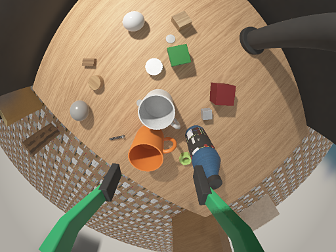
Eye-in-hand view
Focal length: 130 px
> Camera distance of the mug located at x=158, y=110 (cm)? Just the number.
37.4
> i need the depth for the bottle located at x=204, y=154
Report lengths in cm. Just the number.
26.4
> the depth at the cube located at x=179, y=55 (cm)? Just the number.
27.6
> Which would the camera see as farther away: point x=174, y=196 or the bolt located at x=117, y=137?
point x=174, y=196
